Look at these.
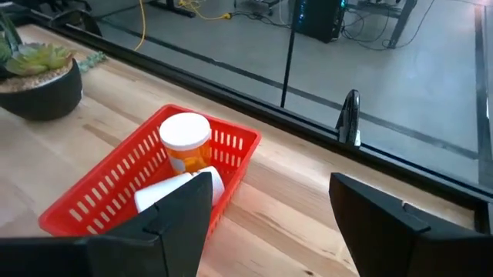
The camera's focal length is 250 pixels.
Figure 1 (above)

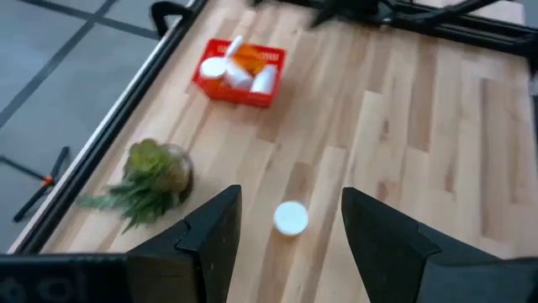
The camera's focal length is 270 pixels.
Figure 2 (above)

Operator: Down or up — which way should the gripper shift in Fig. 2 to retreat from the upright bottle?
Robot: Up
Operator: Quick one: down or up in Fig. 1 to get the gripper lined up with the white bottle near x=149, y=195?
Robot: Down
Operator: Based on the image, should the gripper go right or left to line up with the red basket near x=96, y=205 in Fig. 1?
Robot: Left
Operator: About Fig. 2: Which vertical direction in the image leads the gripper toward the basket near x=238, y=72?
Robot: Up
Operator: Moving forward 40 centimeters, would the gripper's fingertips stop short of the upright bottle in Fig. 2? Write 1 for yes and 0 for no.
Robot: 0
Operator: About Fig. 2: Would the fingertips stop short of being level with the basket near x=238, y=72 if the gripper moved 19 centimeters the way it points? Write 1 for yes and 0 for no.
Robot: 1
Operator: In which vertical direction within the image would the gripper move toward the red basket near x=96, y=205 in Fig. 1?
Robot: Down
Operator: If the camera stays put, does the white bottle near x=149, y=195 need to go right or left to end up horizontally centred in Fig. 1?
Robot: Right
